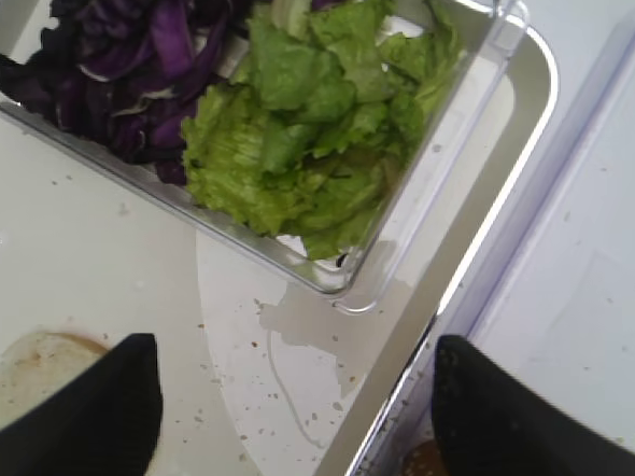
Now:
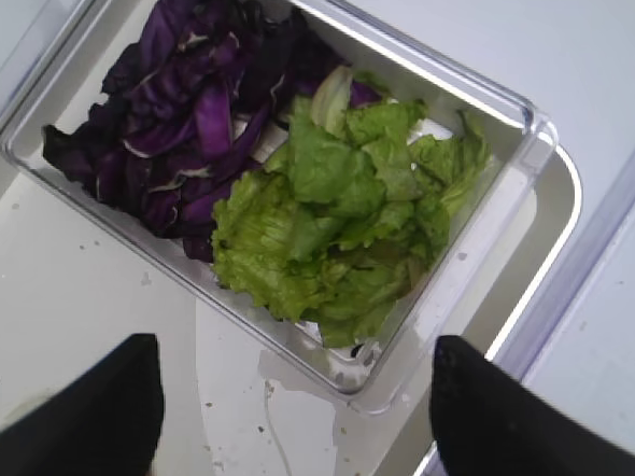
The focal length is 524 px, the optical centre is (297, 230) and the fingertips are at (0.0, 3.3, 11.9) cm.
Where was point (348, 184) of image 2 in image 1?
[315, 87]
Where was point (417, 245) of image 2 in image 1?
[391, 144]
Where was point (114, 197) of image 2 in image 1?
[77, 125]
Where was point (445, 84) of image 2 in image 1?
out of view
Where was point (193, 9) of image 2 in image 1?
out of view
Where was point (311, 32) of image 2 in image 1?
out of view
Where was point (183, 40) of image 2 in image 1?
out of view
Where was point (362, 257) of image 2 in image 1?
[338, 166]
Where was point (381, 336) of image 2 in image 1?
[364, 242]
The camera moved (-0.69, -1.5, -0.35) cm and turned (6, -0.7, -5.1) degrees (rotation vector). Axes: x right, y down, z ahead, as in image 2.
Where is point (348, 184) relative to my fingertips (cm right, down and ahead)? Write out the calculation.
In image 1: (315, 87)
Lens distortion: small
Corrected for the turn = (315, 87) rotated by (-6, 0.7, 5.1) degrees = (331, 147)
Shift in y = 147 - 184 = -37 px
Pixels from centre = 147 - 230 = -83 px
Depth = (focal length · move down - pixels from centre · move ahead) / shift = (524 · (-1.5) - (-83) · (-0.35)) / (-37) = (-786 - 29.05) / (-37) = -815.05 / (-37) = 22.0 cm
Right of the camera = (x - centre x) · depth / focal length = (348 - 297) · 22.0 / 524 = 2.1 cm
Down from the camera = (y - centre y) · depth / focal length = (184 - 230) · 22.0 / 524 = -1.9 cm
From the fingertips = (right, down, depth) - fingertips = (2.1, -1.9, 22.0) - (0.0, 3.3, 11.9) = (2.1, -5.2, 10.1) cm
Between the fingers? no
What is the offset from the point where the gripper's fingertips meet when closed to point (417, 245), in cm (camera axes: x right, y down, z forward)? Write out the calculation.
In image 1: (391, 144)
Lens distortion: small
Corrected for the turn = (391, 144) rotated by (-6, 0.7, 5.1) degrees = (401, 208)
Shift in y = 208 - 245 = -37 px
Pixels from centre = 208 - 230 = -22 px
Depth = (focal length · move down - pixels from centre · move ahead) / shift = (524 · (-1.5) - (-22) · (-0.35)) / (-37) = (-786 - 7.7) / (-37) = -793.7 / (-37) = 21.5 cm
Right of the camera = (x - centre x) · depth / focal length = (417 - 297) · 21.5 / 524 = 4.9 cm
Down from the camera = (y - centre y) · depth / focal length = (245 - 230) · 21.5 / 524 = 0.6 cm
From the fingertips = (right, down, depth) - fingertips = (4.9, 0.6, 21.5) - (0.0, 3.3, 11.9) = (4.9, -2.7, 9.6) cm
Between the fingers? no
